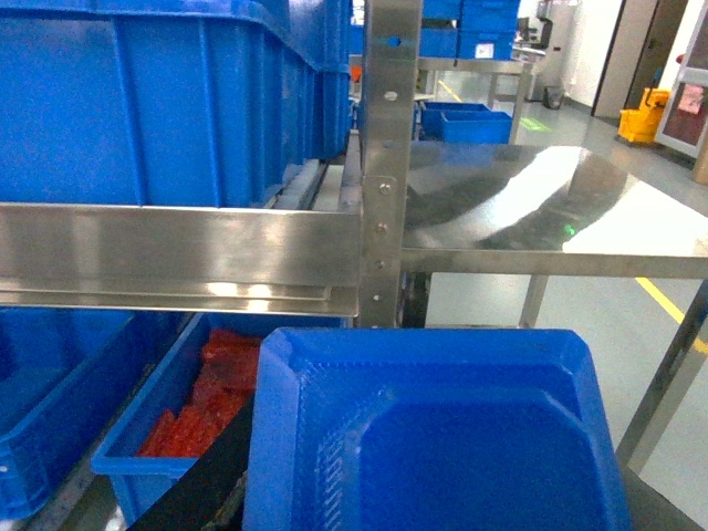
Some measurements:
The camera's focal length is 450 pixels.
The spot at 302,81 sits 63.1 centimetres from the camera.
Between the spot at 246,37 and the spot at 49,430, the one that comes first in depth is the spot at 246,37.
The estimated depth of the spot at 222,456 from the camera is 6.8 centimetres.
As the crow flies, the spot at 383,103 to the spot at 49,430 is 74.0 centimetres.
In this image, the depth of the spot at 259,197 is roughly 39.8 centimetres.
In this photo, of the spot at 231,41 and the spot at 383,103, the one closer to the camera is the spot at 231,41.
The vector from the spot at 222,456 to the spot at 246,37 has a length of 35.1 centimetres.
